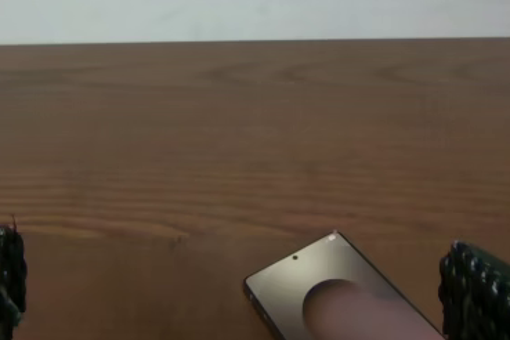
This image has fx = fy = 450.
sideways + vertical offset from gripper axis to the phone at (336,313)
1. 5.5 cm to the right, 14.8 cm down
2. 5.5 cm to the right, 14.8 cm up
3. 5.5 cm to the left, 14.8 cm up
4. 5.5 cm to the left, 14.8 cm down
1

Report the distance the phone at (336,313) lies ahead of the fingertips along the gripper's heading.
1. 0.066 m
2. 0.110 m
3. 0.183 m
2

